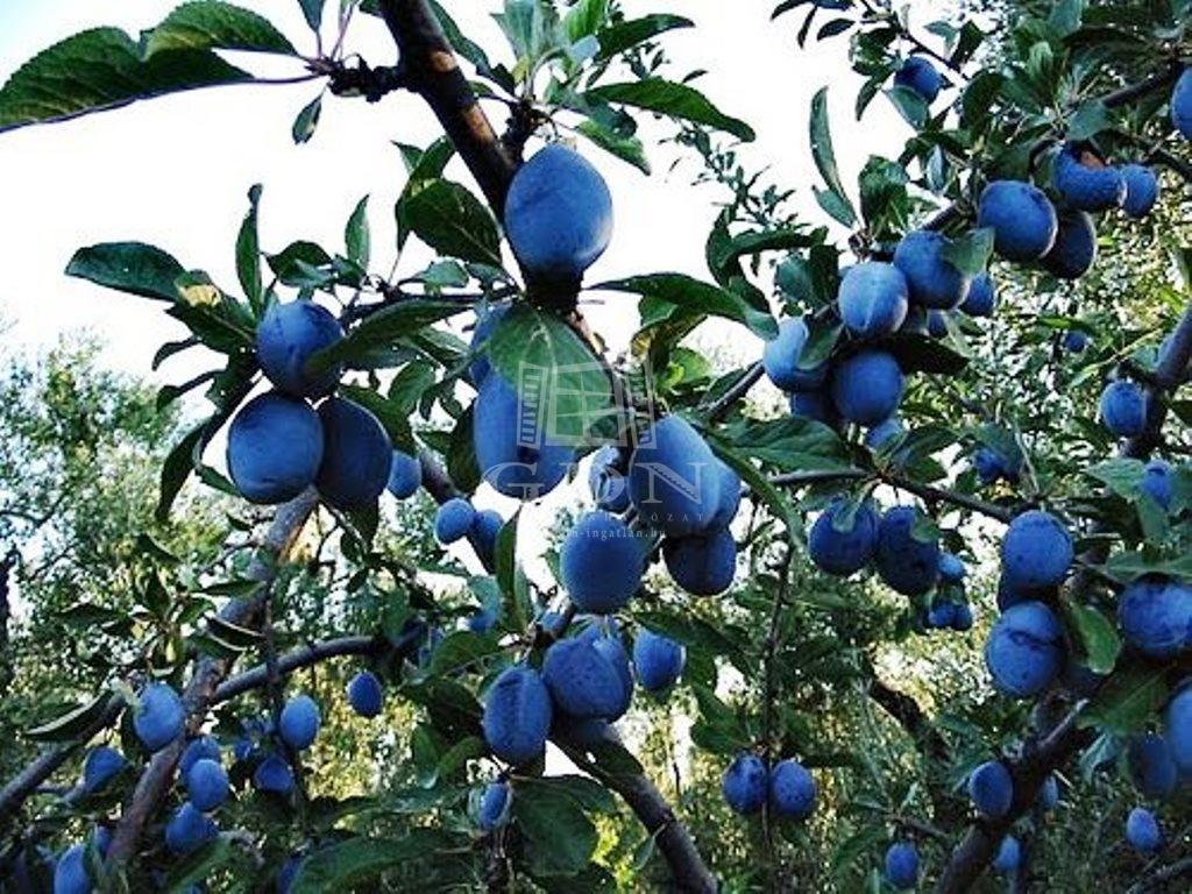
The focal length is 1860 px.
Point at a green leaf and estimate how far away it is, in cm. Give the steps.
Location: (695, 299)
Opposite edges: (602, 283), (777, 324)
Apparent size = √((777 − 602)² + (324 − 283)²) = 180 px
Real size ≈ 5.7 cm
Distance from the camera = focal length × real size / apparent size = 1860 × 5.7 / 180 = 58.9 cm
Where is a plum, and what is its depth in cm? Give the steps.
Location: (558, 214)
Opposite edges: (558, 143), (558, 283)
Apparent size = 283 − 143 = 140 px
Real size ≈ 4.3 cm
Distance from the camera = focal length × real size / apparent size = 1860 × 4.3 / 140 = 57.1 cm
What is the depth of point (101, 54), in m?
0.539
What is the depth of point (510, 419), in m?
0.591
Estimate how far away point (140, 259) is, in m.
0.605
